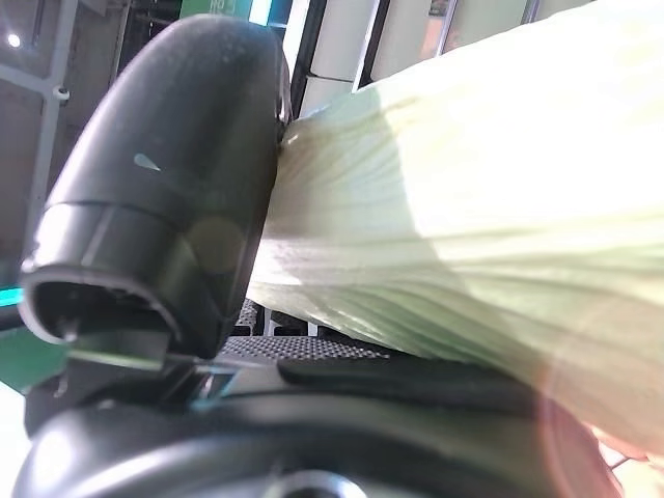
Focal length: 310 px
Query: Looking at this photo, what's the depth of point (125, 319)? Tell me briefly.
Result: About 5 centimeters.
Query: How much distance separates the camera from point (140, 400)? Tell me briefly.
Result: Approximately 5 centimeters.
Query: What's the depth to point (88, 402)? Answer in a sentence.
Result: That's 5 centimeters.
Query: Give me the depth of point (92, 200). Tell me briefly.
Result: 4 centimeters from the camera.
